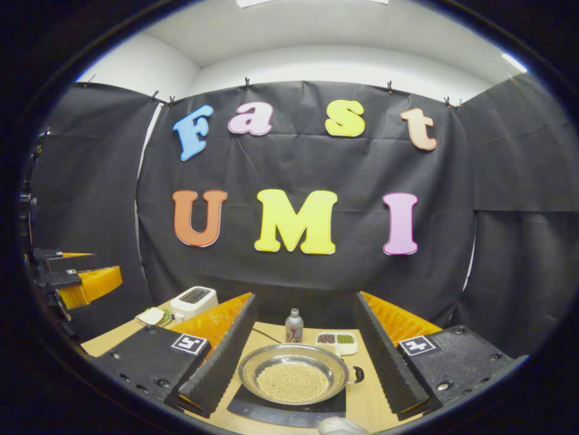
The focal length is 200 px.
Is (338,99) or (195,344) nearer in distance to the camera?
(195,344)

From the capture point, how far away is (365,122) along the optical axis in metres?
0.783

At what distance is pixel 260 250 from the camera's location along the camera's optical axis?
841 mm

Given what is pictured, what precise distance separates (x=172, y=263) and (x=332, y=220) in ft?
2.852

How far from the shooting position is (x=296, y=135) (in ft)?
2.793

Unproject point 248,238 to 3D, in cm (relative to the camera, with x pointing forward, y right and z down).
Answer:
(84.9, -18.1, 10.3)

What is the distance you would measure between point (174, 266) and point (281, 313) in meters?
0.627

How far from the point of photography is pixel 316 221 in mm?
808

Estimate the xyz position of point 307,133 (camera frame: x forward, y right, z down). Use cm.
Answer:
(84.1, 8.0, -44.6)

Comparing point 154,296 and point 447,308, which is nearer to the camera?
point 447,308

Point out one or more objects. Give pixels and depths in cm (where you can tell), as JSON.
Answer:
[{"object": "shallow steel pot", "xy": [292, 379]}, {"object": "seed tray", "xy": [337, 342], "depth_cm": 57.0}, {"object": "small bottle", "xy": [293, 327], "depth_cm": 55.4}, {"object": "flat packet", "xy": [152, 316]}, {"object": "black induction cooktop", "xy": [279, 411]}]

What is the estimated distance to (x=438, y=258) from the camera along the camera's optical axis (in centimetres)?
65.9

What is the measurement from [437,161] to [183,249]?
1330 millimetres

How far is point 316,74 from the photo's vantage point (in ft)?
2.970

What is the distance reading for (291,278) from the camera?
816 millimetres

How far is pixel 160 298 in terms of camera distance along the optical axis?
928mm

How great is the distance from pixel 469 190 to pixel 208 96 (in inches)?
61.90

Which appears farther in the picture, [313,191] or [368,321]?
[313,191]
